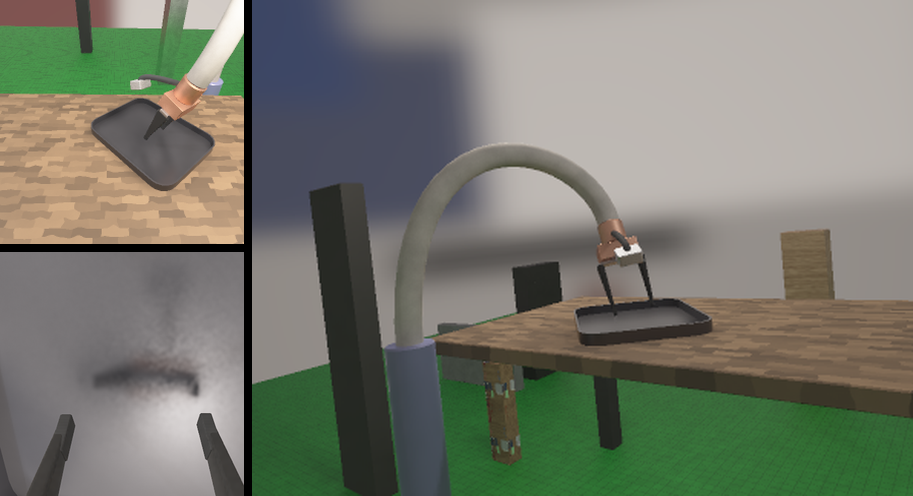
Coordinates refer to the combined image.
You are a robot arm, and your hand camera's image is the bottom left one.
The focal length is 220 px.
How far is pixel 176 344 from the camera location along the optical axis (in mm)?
127

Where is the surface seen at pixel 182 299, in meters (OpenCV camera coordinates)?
(0.033, -0.041, 0.117)

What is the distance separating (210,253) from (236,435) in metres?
0.11

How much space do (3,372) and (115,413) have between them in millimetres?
85

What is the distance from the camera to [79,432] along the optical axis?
165mm

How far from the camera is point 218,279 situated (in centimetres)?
11.0

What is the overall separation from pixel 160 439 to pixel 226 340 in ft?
0.27

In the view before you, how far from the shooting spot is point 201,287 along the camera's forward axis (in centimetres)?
11.3

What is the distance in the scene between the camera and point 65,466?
0.595ft

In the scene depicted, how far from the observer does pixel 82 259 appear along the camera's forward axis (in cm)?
11.9

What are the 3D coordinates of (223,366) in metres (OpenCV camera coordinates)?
(0.061, -0.004, 0.126)

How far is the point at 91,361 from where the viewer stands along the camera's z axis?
5.56 inches

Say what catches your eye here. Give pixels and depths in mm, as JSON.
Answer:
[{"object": "tray", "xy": [141, 365], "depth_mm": 136}]

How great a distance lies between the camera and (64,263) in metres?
0.12

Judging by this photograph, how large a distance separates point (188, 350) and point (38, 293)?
96mm
